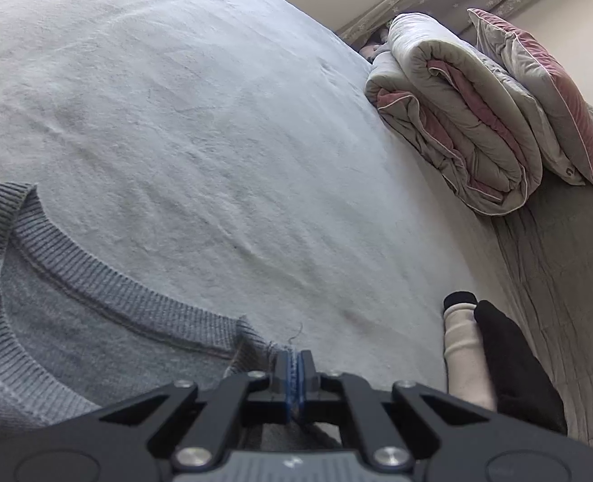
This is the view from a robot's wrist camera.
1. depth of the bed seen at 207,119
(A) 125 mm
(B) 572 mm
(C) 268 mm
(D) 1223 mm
C
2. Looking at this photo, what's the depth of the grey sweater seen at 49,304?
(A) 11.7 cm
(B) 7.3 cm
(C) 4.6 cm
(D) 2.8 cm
A
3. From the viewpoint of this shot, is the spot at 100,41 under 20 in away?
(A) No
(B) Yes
B
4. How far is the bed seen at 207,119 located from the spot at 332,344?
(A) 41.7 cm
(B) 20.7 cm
B
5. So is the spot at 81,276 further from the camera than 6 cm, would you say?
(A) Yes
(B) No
A
